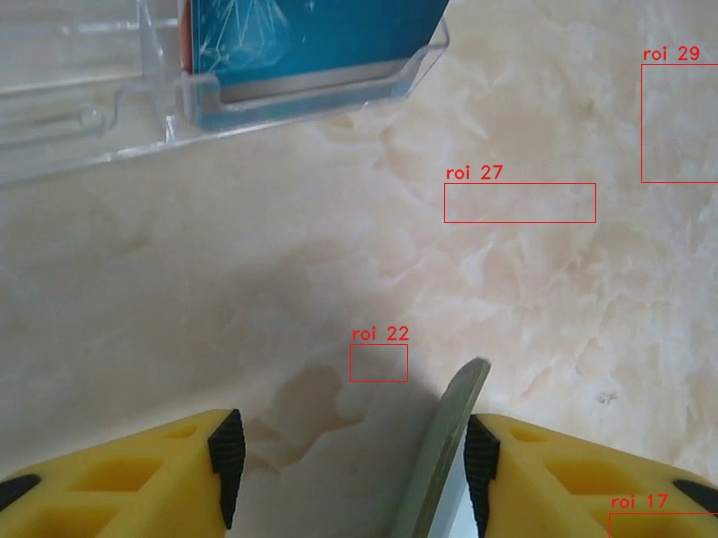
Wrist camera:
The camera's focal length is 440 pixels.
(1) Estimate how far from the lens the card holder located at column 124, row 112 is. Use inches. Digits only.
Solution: 5.4
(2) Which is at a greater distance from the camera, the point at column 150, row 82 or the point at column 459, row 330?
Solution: point at column 459, row 330
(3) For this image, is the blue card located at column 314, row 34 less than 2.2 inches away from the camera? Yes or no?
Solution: no
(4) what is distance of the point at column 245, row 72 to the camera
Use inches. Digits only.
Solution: 5.1
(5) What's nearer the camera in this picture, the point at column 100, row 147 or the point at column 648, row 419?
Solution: point at column 100, row 147
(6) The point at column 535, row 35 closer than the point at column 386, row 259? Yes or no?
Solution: no
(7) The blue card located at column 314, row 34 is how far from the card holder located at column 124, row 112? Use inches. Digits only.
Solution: 2.5
